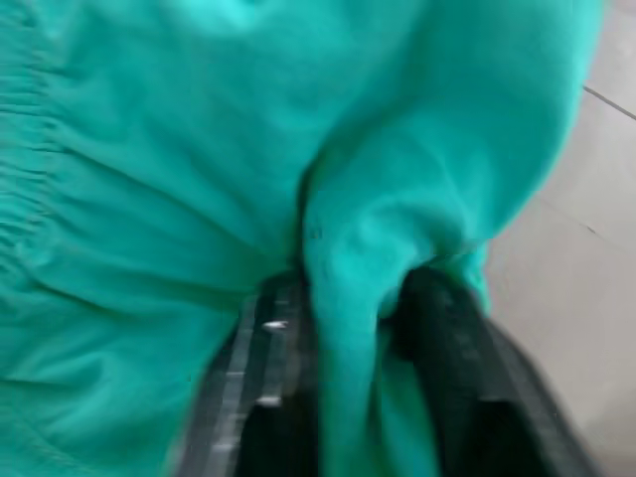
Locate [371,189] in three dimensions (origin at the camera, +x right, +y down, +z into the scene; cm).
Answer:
(1.0, -0.9, 7.7)

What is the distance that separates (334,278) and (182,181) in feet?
0.134

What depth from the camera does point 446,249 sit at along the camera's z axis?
82 millimetres

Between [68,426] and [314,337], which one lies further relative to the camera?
[68,426]

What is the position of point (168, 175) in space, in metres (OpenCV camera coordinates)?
(-0.033, -0.013, 0.086)

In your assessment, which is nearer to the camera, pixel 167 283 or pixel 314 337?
pixel 314 337

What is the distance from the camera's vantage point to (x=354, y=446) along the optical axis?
7.4 centimetres

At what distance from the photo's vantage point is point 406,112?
0.079 m

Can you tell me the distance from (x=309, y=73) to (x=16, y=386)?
101 mm

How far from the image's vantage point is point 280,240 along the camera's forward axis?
0.288ft

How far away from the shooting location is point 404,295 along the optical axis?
7.8cm

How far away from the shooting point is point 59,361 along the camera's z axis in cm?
9.4

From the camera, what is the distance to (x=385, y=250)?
77mm

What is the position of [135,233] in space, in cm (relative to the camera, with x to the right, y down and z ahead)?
(-4.2, -0.1, 9.0)

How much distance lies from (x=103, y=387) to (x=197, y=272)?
0.037m

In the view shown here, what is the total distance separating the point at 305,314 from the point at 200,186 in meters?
0.038

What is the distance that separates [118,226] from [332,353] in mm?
57

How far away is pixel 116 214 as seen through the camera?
8.8 centimetres

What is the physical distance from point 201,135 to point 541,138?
0.068 m

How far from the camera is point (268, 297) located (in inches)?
2.84
